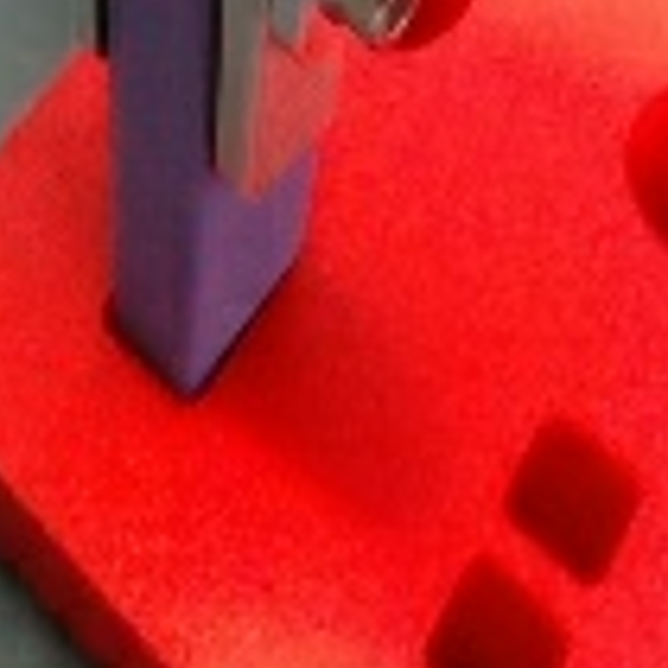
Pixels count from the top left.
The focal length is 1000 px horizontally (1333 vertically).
What distance separates the surface at 143,22 from the camera?
(A) 22.0 centimetres (B) 14.3 centimetres
B
In terms of distance to the camera, which is greater: the surface at 607,194 or the surface at 645,607?
(A) the surface at 645,607 (B) the surface at 607,194
B
Which would the camera see as farther away: the surface at 15,353 or the surface at 410,79?
(A) the surface at 15,353 (B) the surface at 410,79
B
Of the two, the surface at 168,168 and the surface at 410,206, which one is farther back?
(A) the surface at 410,206 (B) the surface at 168,168
A
Estimate the true distance between the surface at 645,607 and the surface at 143,22.
(A) 10.9 centimetres (B) 5.5 centimetres
A
What's the as-the-crow-flies distance from the surface at 410,206 to the surface at 15,353?
(A) 4.1 centimetres (B) 2.1 centimetres (C) 8.0 centimetres
C
